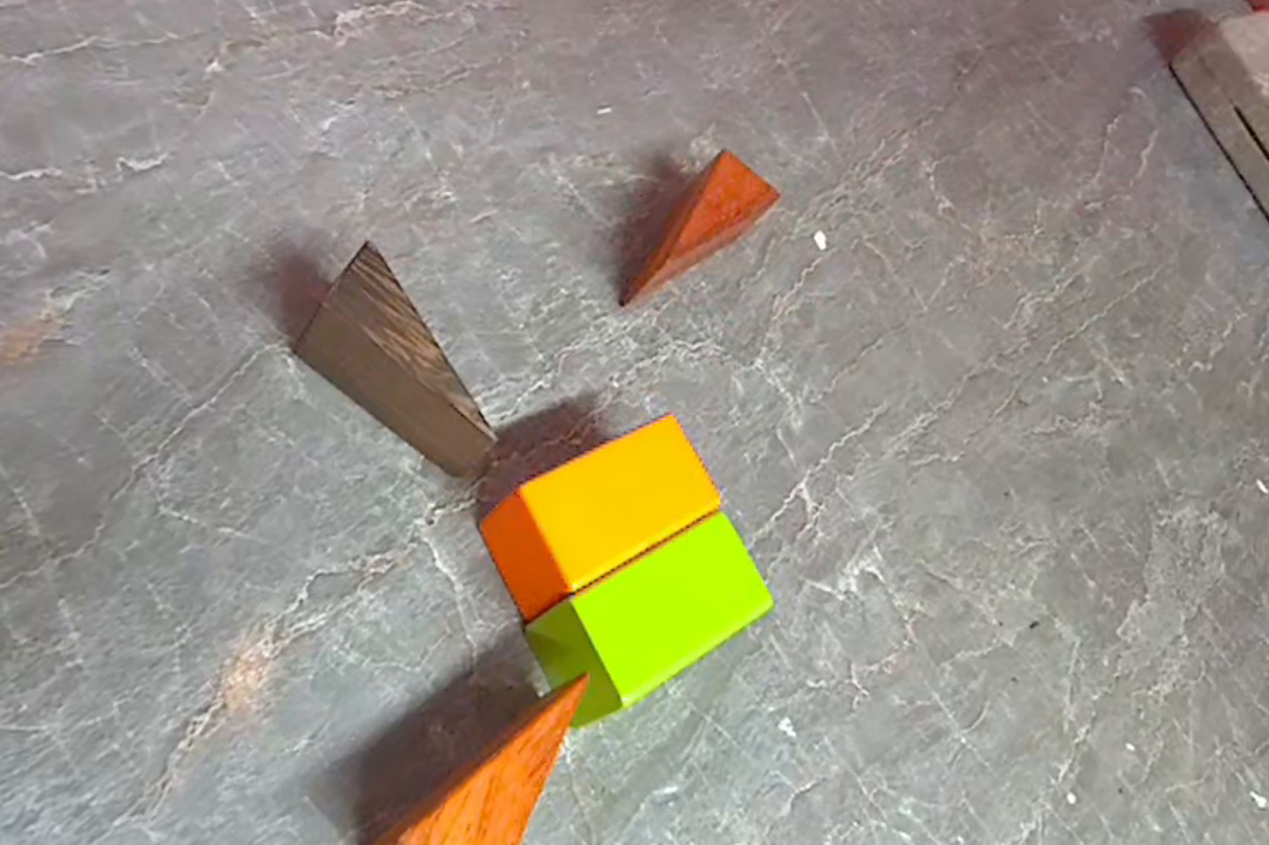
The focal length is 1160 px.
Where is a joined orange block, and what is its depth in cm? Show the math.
Position in the image: (637, 491)
Endpoints: (500, 568), (695, 454)
Apparent size = sqrt((695 - 500)**2 + (568 - 454)**2) = 226 px
True size ~ 6.5 cm
Depth = focal length * true size / apparent size = 1160 * 6.5 / 226 = 33.4 cm
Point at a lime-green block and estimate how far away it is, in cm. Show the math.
Position in the image: (683, 597)
Endpoints: (550, 679), (752, 563)
Apparent size = sqrt((752 - 550)**2 + (679 - 563)**2) = 233 px
True size ~ 6.6 cm
Depth = focal length * true size / apparent size = 1160 * 6.6 / 233 = 32.9 cm
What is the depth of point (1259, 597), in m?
0.471
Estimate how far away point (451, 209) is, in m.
0.379
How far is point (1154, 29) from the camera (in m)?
0.651
